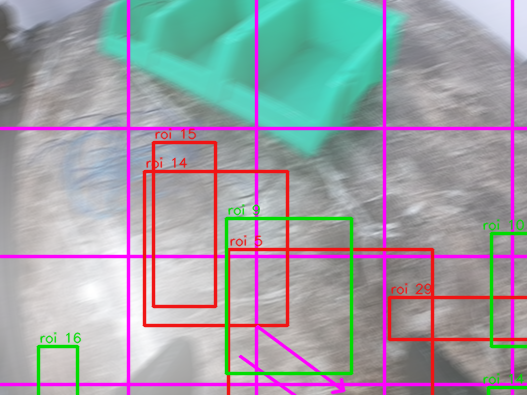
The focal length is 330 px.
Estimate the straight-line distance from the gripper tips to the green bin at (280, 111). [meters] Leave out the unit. 0.222
